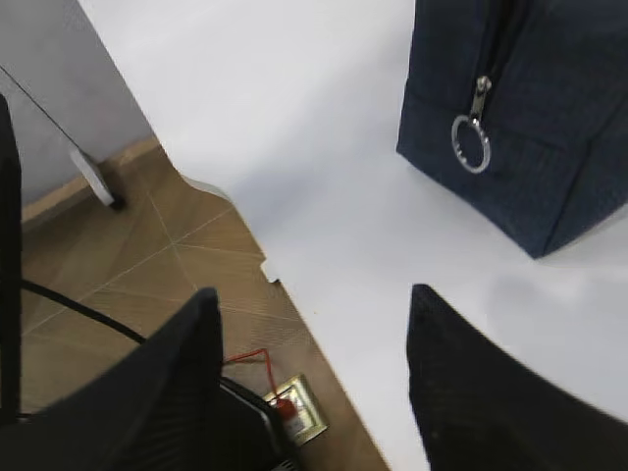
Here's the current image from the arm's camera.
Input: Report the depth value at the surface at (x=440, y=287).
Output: Around 0.322 meters.
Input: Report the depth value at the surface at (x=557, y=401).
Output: Around 0.072 meters.
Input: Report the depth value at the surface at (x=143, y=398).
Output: Around 0.072 meters.
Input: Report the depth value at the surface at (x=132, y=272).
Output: Around 1.166 meters.
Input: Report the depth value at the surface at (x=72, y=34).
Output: Around 1.070 meters.
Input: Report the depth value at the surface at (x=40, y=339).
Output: Around 1.134 meters.
